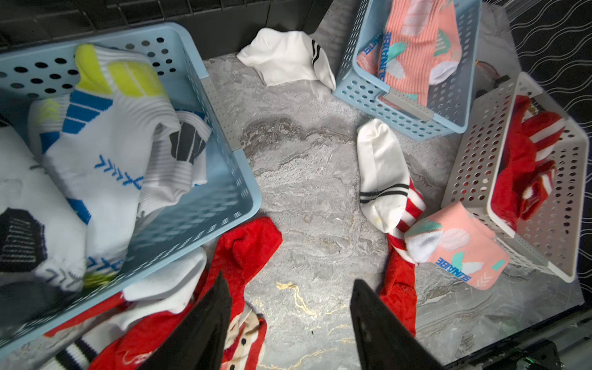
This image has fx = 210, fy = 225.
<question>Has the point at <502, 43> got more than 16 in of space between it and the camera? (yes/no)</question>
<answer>yes</answer>
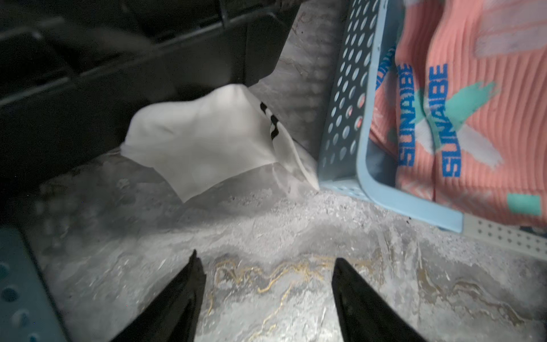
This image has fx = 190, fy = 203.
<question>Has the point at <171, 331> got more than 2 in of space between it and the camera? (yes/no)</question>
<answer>yes</answer>
